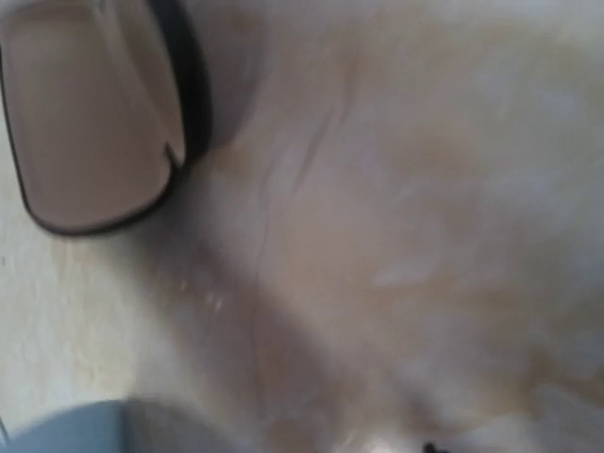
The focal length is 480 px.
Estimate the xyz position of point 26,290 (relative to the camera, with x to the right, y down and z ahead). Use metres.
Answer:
(-0.151, 0.035, 0.246)

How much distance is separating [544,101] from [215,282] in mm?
125

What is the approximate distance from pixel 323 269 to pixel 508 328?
5.9cm

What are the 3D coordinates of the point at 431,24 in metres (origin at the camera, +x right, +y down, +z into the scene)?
(0.043, -0.066, 0.145)

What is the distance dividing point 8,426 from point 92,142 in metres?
0.177

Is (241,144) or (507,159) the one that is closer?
(507,159)

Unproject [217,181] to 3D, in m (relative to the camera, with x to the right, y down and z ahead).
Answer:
(-0.030, -0.017, 0.182)

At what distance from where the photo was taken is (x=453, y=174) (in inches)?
5.34

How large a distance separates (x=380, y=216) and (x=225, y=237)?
6.1 cm

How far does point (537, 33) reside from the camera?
0.418ft

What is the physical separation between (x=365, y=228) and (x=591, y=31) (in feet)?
0.293

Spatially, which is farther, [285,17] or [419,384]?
[285,17]

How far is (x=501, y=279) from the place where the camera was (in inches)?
4.90

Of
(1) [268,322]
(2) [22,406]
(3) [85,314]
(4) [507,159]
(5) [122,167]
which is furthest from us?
(2) [22,406]

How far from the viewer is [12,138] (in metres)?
0.181

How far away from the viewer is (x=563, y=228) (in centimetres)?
11.8

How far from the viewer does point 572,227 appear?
11.7 cm

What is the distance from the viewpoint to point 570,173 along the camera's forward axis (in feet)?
0.389

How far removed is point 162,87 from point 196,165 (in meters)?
0.043

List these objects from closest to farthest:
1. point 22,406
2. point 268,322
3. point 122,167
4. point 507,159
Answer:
point 507,159, point 268,322, point 122,167, point 22,406

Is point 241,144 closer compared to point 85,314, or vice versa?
point 241,144

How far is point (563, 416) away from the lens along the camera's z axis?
11.0cm

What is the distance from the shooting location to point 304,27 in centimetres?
17.2
